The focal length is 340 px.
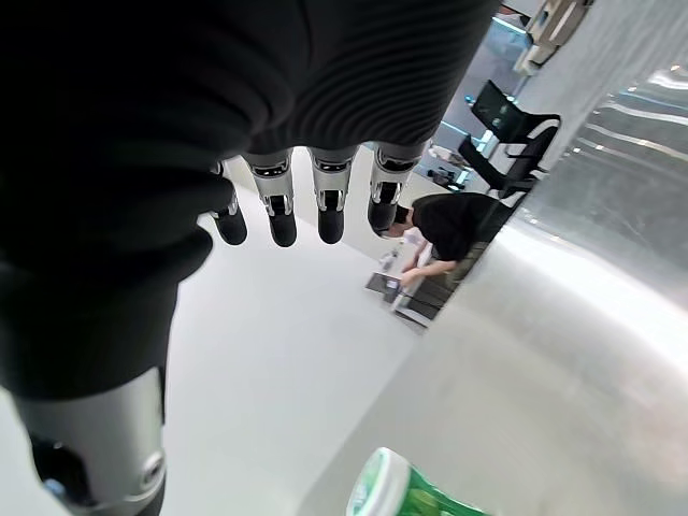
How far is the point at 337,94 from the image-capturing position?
0.07 metres

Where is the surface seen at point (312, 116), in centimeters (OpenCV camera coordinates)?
(-0.3, -3.3, 7.0)

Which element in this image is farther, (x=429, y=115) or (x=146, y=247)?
(x=429, y=115)

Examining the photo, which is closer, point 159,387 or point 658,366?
point 159,387

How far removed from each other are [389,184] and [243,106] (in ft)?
0.33

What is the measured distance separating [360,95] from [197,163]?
0.117 ft

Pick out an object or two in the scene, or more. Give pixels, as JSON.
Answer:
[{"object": "green can", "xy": [404, 489]}]

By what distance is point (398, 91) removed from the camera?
68mm

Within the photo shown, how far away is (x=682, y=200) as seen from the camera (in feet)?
0.84

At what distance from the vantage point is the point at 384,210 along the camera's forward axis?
0.582 feet

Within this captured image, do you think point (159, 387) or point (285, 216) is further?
point (285, 216)

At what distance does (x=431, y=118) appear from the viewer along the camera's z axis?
0.255 ft

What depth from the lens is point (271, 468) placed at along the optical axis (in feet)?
2.42

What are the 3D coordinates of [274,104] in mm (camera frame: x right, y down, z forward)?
(-9, -28, 57)

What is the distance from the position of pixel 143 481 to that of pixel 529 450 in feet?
1.01

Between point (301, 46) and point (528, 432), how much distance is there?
0.33 meters

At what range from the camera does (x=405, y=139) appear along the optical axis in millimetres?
84

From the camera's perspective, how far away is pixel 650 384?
21.5 cm
